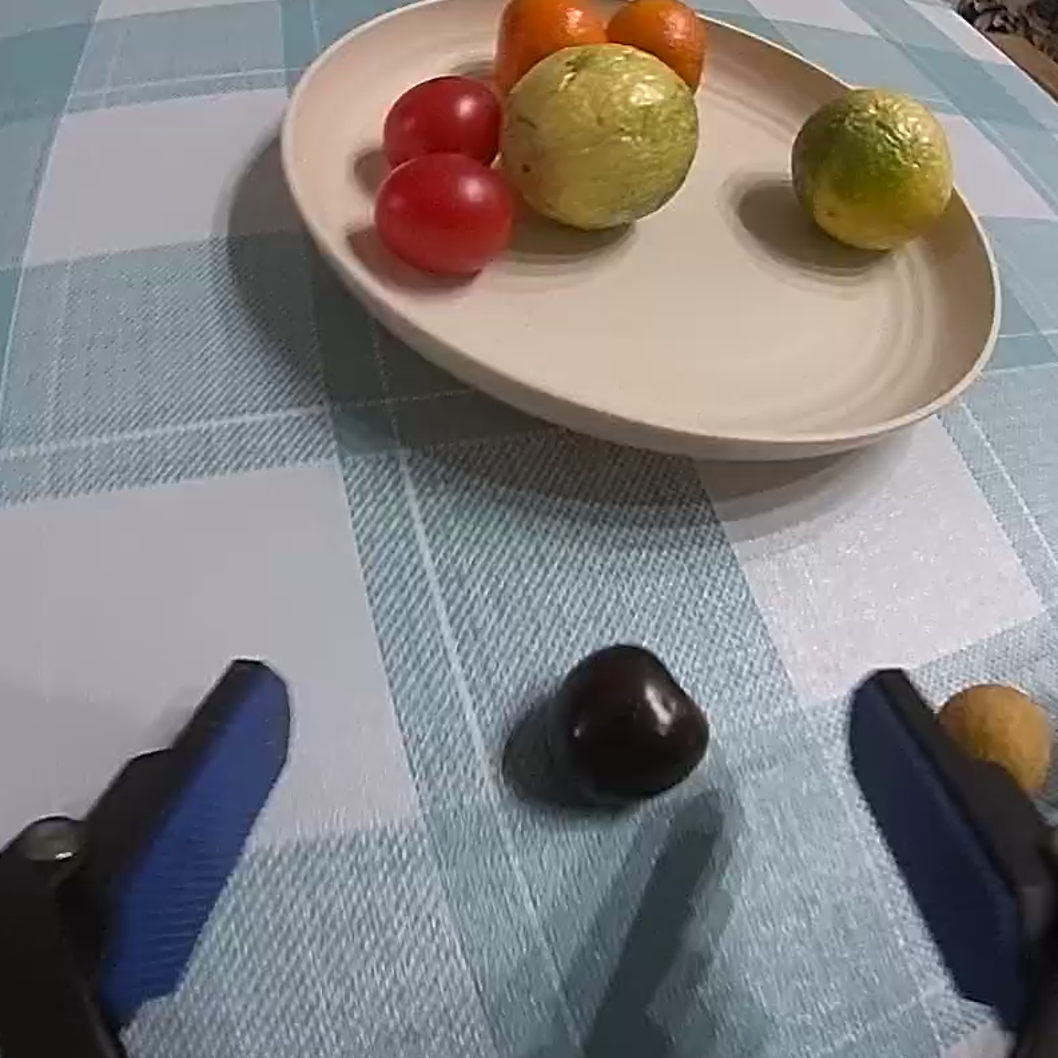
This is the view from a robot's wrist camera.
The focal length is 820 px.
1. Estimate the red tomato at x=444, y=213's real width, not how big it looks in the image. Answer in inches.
1.4 inches
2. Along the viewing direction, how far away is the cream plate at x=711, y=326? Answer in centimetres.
22.4 centimetres
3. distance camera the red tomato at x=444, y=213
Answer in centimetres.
19.9 centimetres
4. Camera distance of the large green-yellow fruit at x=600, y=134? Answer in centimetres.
20.2 centimetres
